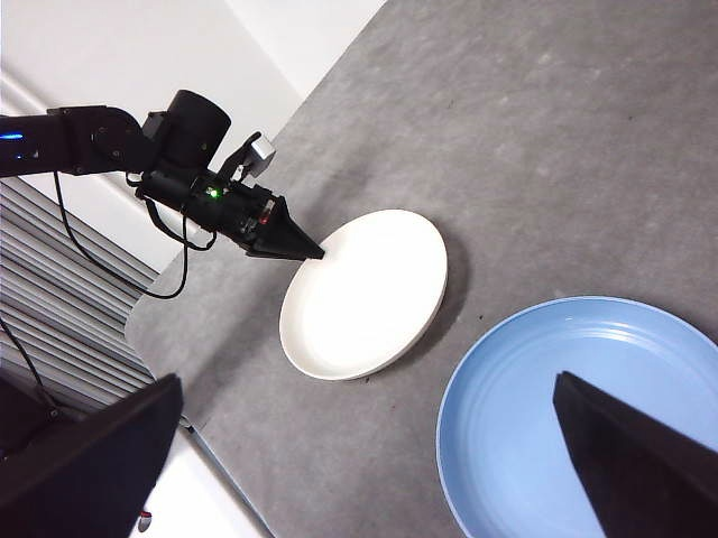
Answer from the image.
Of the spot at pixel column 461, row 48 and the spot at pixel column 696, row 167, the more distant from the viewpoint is the spot at pixel column 461, row 48.
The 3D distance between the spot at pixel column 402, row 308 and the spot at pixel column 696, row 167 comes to 27 cm.
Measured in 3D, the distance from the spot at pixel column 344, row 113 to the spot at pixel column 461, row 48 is 19 cm.
